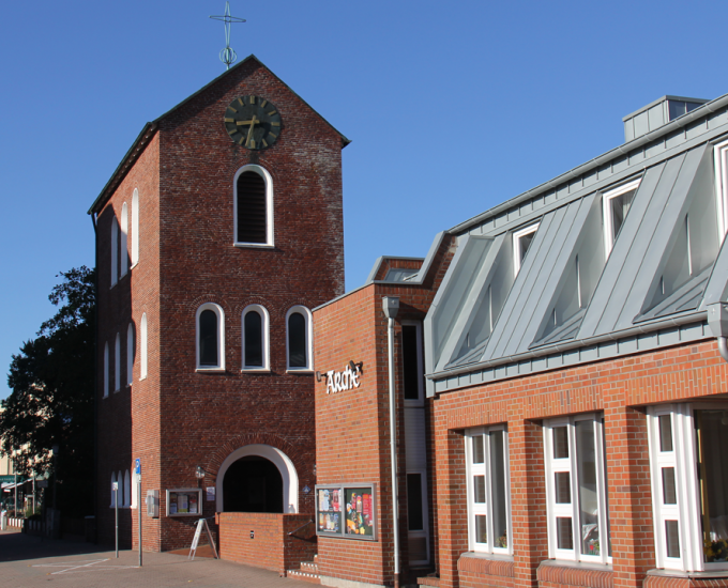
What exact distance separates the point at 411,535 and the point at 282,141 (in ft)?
51.9

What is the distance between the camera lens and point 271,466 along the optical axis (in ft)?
96.3

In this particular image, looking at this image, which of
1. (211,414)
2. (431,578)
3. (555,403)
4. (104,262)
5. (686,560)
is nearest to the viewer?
(686,560)

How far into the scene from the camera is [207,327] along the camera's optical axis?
2803cm

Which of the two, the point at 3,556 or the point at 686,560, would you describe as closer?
the point at 686,560

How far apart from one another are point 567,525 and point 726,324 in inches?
178

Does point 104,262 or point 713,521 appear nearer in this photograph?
point 713,521

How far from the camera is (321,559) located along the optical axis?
18953mm

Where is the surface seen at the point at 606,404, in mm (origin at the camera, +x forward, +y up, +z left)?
(11898, -1368, -2994)

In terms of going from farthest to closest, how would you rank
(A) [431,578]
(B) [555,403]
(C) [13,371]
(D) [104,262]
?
(C) [13,371], (D) [104,262], (A) [431,578], (B) [555,403]

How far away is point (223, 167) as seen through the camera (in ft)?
94.4

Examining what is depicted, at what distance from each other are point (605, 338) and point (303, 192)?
1879 cm

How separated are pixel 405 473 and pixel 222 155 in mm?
14785

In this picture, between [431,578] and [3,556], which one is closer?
[431,578]

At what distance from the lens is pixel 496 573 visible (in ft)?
46.9

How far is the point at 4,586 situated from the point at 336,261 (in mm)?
13515

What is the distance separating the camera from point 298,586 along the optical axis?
18891mm

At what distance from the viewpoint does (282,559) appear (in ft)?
69.6

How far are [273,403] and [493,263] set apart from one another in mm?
13529

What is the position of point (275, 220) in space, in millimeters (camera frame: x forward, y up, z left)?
(29141, 2218, 2671)

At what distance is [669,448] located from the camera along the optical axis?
11.4 metres

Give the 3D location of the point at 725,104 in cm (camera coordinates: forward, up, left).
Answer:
(1132, 223, -424)

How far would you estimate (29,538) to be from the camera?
144ft
